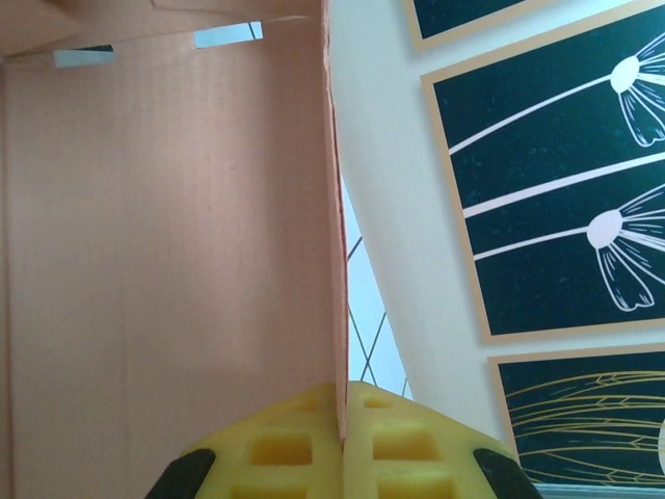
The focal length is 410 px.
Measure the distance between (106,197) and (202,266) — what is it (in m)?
0.038

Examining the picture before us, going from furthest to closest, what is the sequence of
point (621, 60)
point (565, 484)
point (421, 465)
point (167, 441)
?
point (565, 484)
point (621, 60)
point (167, 441)
point (421, 465)

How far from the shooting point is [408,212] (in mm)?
479

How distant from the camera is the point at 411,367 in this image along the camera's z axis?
1.790 feet

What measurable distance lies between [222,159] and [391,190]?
369mm

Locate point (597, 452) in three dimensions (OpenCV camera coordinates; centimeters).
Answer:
(34.8, 26.0, 53.2)

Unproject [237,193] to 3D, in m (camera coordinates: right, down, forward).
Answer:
(-0.028, -0.018, 0.121)

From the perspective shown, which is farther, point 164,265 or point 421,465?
point 164,265

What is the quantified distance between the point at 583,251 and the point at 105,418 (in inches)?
18.41

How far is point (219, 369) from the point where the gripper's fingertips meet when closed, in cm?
4.4

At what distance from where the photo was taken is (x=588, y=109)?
1.277 feet

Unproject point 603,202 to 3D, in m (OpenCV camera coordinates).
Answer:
(0.277, -0.053, 0.416)

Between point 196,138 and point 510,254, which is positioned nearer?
point 196,138

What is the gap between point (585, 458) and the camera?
0.541m

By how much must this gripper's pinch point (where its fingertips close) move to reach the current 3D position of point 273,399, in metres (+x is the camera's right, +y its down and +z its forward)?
(-0.018, 0.006, 0.021)

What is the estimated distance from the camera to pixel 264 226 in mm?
118

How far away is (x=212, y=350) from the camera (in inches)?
4.75

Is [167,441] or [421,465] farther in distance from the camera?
[167,441]

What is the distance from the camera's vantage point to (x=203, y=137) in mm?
123

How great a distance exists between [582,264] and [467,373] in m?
0.200

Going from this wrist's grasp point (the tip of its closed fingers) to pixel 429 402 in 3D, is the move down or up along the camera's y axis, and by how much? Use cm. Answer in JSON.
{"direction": "down", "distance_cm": 17.4}

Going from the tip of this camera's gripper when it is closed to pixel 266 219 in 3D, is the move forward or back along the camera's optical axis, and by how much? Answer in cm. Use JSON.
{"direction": "forward", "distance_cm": 2.5}

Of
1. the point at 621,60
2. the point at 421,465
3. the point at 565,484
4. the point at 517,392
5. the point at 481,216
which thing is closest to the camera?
the point at 421,465

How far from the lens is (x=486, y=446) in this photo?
63 mm

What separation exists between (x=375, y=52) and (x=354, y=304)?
0.260m

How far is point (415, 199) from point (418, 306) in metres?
0.140

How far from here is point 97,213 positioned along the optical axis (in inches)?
5.02
